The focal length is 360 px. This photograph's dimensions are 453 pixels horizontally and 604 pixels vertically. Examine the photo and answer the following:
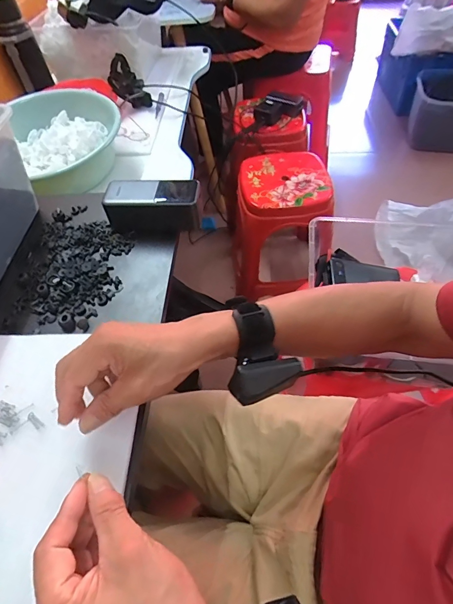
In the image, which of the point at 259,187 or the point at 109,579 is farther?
the point at 259,187

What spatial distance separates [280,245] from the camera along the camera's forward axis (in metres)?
1.540

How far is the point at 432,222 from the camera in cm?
148.5

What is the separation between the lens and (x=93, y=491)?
25.7cm

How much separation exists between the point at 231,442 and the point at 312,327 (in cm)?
24.4

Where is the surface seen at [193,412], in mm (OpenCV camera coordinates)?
(-51, 173, 568)

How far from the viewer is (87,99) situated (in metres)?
0.763

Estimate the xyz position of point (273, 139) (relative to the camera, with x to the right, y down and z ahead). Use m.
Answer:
(0.166, -0.572, 1.282)

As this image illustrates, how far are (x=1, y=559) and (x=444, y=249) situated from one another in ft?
5.527

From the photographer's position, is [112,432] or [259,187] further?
[259,187]

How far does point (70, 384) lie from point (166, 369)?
79mm

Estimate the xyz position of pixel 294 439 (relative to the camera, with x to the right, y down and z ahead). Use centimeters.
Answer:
(8.8, 17.8, 47.1)

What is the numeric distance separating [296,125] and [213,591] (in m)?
1.331

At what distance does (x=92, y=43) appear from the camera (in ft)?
3.020

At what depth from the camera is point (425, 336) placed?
0.369 m

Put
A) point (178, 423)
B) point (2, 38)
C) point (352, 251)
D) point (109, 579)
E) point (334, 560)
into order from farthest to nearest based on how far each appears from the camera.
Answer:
1. point (352, 251)
2. point (2, 38)
3. point (178, 423)
4. point (334, 560)
5. point (109, 579)

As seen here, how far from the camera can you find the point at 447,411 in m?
0.351

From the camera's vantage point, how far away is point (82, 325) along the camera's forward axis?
1.413 ft

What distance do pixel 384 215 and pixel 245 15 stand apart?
34.71 inches

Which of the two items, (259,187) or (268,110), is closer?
(259,187)

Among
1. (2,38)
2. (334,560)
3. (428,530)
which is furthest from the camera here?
(2,38)

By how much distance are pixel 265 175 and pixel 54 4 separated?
68.8cm

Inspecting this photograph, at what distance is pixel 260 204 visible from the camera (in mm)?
1040
